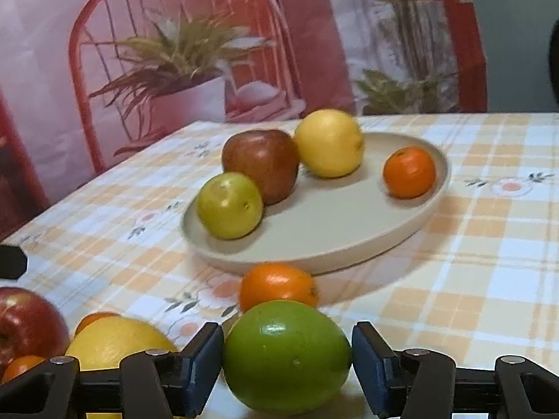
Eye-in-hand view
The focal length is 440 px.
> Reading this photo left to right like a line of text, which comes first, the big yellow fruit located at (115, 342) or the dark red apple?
The big yellow fruit
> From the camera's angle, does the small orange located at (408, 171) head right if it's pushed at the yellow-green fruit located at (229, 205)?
No
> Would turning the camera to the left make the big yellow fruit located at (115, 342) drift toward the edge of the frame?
No
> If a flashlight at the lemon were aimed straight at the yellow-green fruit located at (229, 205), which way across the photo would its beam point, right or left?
Left
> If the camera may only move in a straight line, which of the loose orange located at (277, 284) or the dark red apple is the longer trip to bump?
The dark red apple
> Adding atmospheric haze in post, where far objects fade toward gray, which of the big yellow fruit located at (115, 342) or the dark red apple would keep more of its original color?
The big yellow fruit
